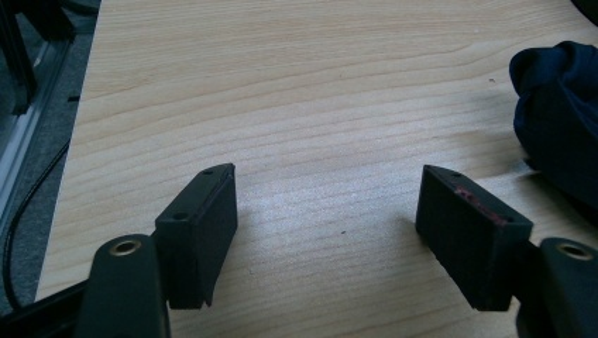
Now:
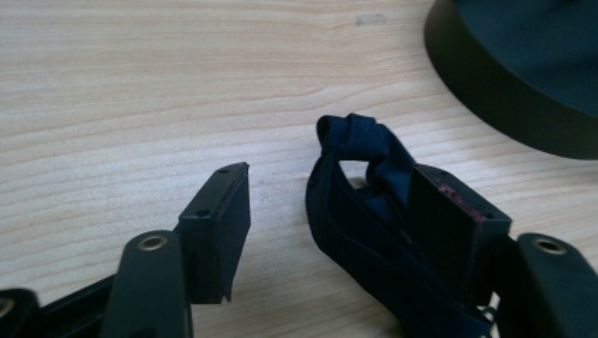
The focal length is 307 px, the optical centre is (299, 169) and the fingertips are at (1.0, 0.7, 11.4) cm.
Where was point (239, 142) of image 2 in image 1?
[399, 99]
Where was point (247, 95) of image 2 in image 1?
[393, 54]
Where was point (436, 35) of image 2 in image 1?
out of view
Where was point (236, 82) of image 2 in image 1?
[378, 43]
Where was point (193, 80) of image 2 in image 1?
[335, 44]
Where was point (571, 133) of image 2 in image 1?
out of view
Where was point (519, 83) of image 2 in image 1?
out of view
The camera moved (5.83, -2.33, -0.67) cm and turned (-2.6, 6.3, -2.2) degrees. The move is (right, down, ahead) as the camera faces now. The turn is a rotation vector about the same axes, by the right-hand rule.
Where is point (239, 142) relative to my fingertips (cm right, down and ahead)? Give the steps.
In image 1: (399, 99)
Lens distortion: small
Without the rotation = (399, 99) rotated by (2.6, -6.3, 2.2) degrees = (366, 90)
Parallax in x = 366 - 239 = 127 px
Pixels from centre = 366 - 299 = 67 px
Depth = (focal length · move right - pixels from centre · move ahead) / parallax = (307 · 5.83 - 67 · (-0.67)) / 127 = (1789.81 - (-44.89)) / 127 = 1834.7 / 127 = 14.4 cm
Right of the camera = (x - centre x) · depth / focal length = (239 - 299) · 14.4 / 307 = -2.8 cm
Down from the camera = (y - centre y) · depth / focal length = (142 - 169) · 14.4 / 307 = -1.3 cm
From the fingertips = (right, down, depth) - fingertips = (-2.8, -1.3, 14.4) - (1.0, 0.7, 11.4) = (-3.8, -2.0, 3.0) cm
Between the fingers? no
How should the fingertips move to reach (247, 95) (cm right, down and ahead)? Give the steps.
In image 1: (393, 54)
Lens distortion: small
Without the rotation = (393, 54) rotated by (2.6, -6.3, 2.2) degrees = (363, 44)
Parallax in x = 363 - 247 = 116 px
Pixels from centre = 363 - 299 = 64 px
Depth = (focal length · move right - pixels from centre · move ahead) / parallax = (307 · 5.83 - 64 · (-0.67)) / 116 = (1789.81 - (-42.88)) / 116 = 1832.69 / 116 = 15.8 cm
Right of the camera = (x - centre x) · depth / focal length = (247 - 299) · 15.8 / 307 = -2.7 cm
Down from the camera = (y - centre y) · depth / focal length = (95 - 169) · 15.8 / 307 = -3.8 cm
From the fingertips = (right, down, depth) - fingertips = (-2.7, -3.8, 15.8) - (1.0, 0.7, 11.4) = (-3.7, -4.5, 4.4) cm
Between the fingers? no
